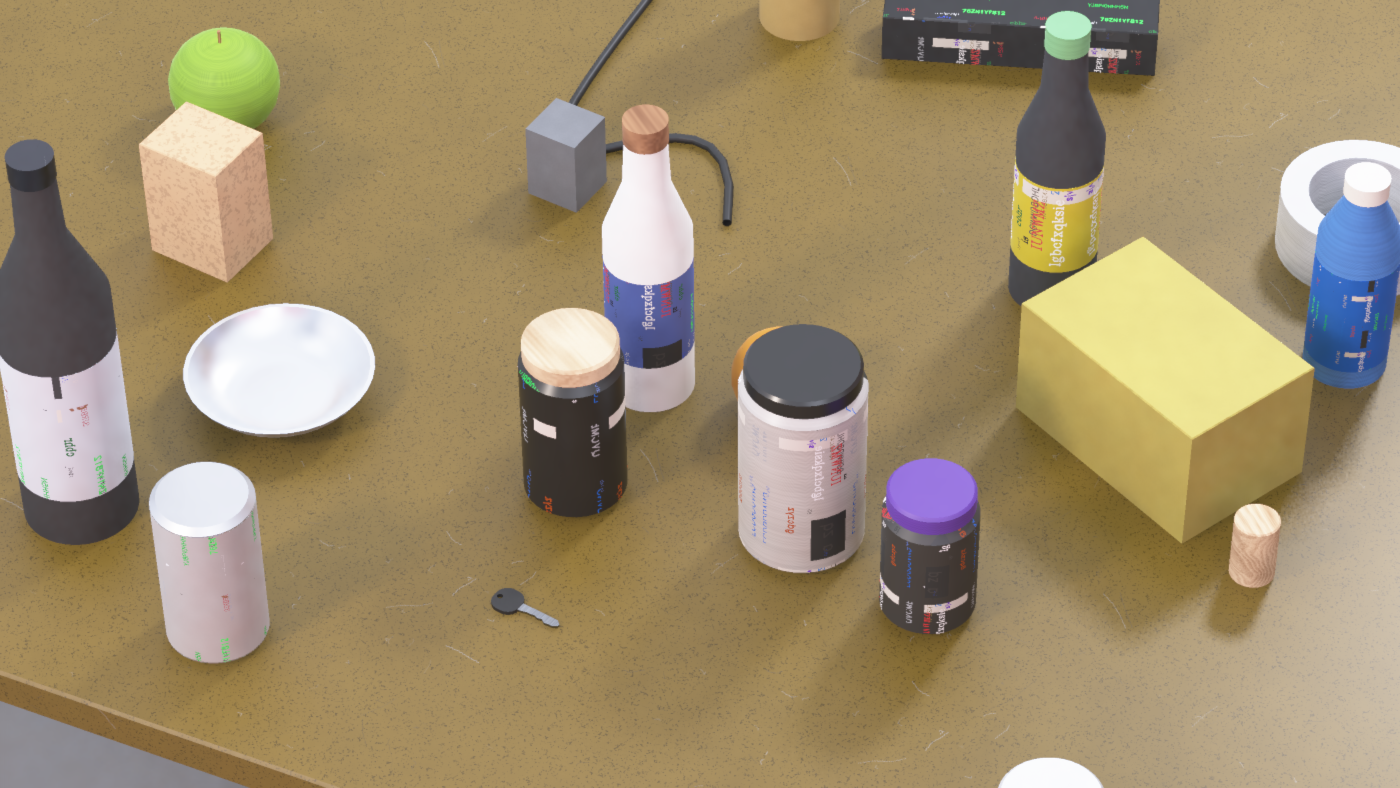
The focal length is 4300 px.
the camera and the bottle at pixel (1354,283) less than 2 m apart?
No
the camera and the can at pixel (209,562) less than 4 m apart?
Yes
the camera and the box at pixel (206,191) less than 6 m apart?
Yes
the camera and the spot at pixel (904,224) less than 2 m apart?
No
the camera and the spot at pixel (237,574) less than 1 m apart?
No
the camera and the spot at pixel (159,138) less than 2 m apart?
No
2.1 m — is the spot at pixel (381,165) closer than that to the camera?
No
